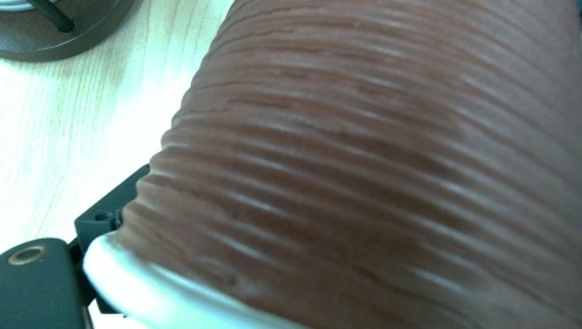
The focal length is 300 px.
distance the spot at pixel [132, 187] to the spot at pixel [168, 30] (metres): 0.118
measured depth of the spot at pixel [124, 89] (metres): 0.156
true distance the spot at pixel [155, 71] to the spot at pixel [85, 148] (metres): 0.053
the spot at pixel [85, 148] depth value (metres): 0.151
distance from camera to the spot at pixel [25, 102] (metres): 0.150
